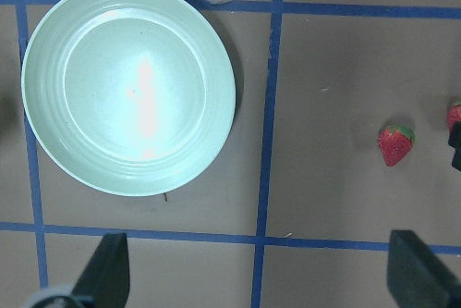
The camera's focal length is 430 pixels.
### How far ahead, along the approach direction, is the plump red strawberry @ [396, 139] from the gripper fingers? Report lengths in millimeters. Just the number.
242

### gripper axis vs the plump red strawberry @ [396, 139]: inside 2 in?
no

